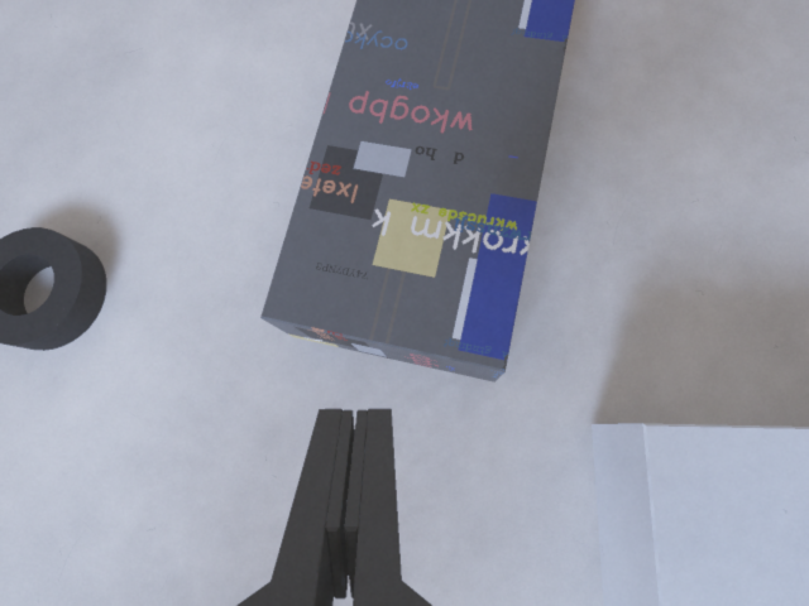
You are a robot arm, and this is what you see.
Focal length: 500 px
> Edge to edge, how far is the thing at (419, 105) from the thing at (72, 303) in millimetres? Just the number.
105
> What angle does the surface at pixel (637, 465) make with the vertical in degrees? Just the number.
0
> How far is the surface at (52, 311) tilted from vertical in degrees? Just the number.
90
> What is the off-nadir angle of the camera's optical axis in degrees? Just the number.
15
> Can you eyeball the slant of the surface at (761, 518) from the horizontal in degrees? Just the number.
0
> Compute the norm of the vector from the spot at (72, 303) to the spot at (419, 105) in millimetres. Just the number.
192
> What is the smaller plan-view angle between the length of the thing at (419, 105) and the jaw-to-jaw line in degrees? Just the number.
76
